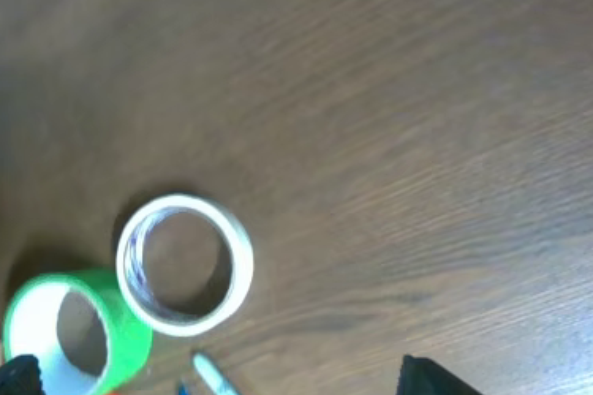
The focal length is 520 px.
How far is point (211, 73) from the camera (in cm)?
35.9
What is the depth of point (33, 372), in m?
0.090
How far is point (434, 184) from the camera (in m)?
0.311
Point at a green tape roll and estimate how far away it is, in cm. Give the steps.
Position in the image: (73, 389)
Edges: (35, 278), (112, 391)
Apparent size = √((112 - 35)² + (391 - 278)²) = 137 px
Actual size ≈ 8.9 cm
Depth = focal length · actual size / apparent size = 520 · 8.9 / 137 = 33.8 cm
